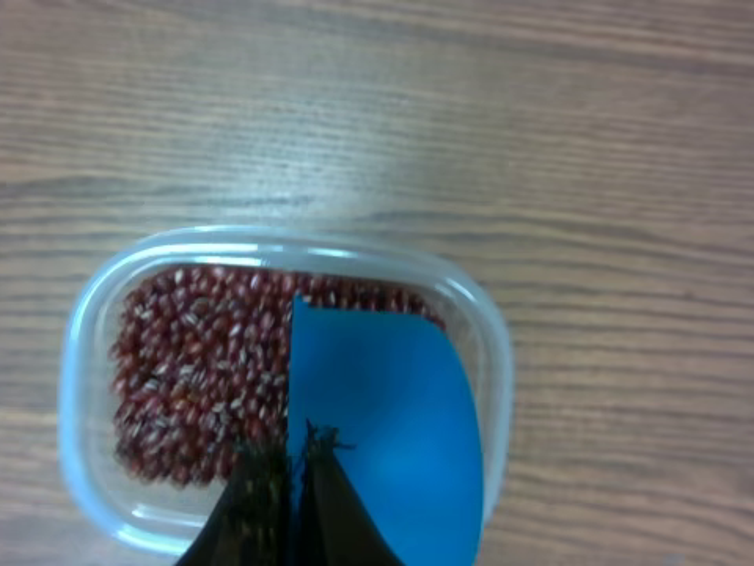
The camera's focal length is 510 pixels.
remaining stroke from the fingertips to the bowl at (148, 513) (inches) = 2.5
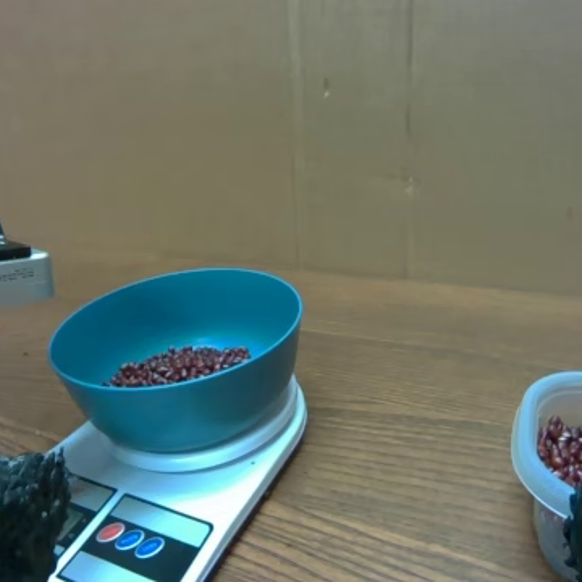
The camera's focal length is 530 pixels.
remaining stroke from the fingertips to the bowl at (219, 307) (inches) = 12.4
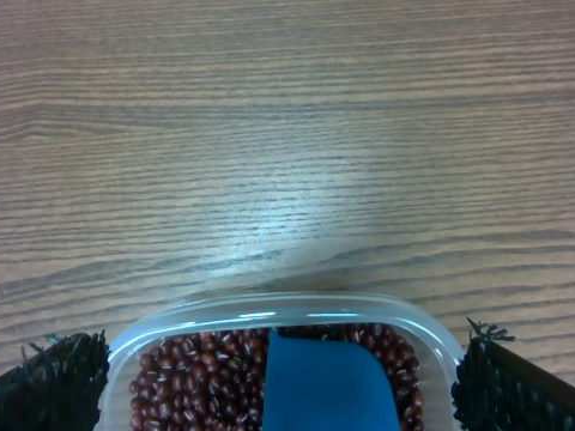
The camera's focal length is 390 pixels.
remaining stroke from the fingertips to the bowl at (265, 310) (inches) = 2.0
